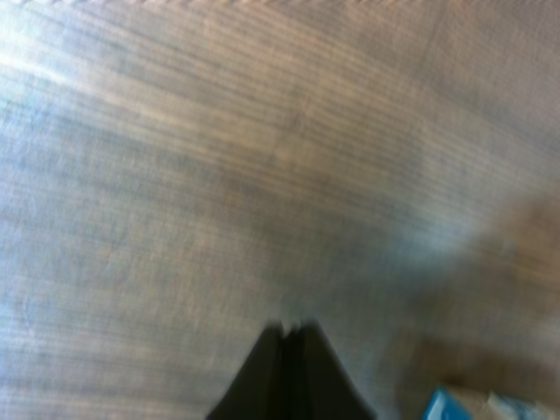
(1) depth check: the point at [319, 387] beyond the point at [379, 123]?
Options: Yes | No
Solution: No
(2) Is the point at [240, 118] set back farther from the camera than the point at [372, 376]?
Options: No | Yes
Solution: No
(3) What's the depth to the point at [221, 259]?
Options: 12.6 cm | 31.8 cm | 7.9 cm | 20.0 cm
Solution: 12.6 cm
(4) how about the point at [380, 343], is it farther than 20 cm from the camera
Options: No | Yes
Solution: No
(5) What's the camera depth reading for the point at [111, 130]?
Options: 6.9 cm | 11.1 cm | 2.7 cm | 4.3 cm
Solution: 11.1 cm
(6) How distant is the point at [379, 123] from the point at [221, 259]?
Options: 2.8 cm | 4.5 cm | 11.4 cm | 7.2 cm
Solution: 7.2 cm
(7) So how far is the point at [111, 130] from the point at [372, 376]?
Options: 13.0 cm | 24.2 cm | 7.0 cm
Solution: 13.0 cm
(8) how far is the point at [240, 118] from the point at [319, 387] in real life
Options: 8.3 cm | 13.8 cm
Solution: 8.3 cm
